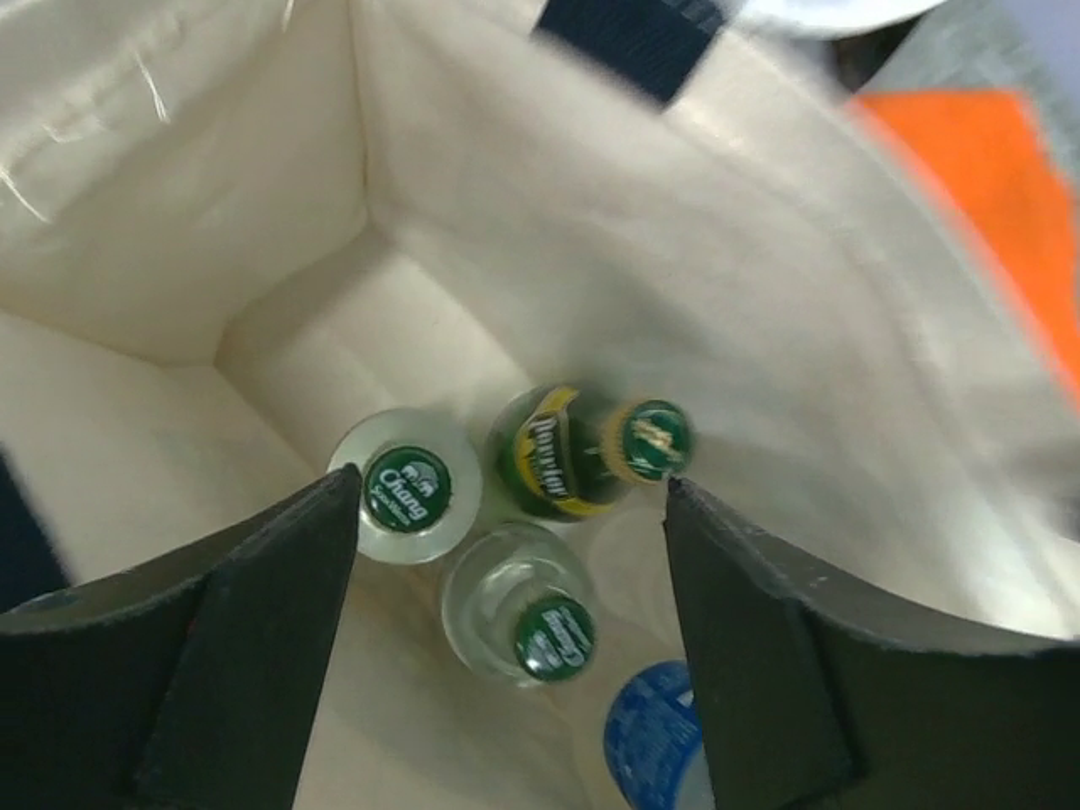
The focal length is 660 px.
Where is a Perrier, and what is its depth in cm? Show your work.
Location: (571, 448)
Opposite edges: (591, 388), (591, 515)
Size in pixels = 515 - 388 = 127 px
Real size ≈ 5.2 cm
Depth = focal length * real size / size in pixels = 660 * 5.2 / 127 = 27.0 cm
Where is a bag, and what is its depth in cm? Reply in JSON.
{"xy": [291, 218], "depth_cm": 27.7}
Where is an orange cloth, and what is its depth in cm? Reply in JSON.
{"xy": [972, 135], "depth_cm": 43.8}
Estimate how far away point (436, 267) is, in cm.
36.7
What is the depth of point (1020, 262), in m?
0.436
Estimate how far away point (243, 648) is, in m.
0.090
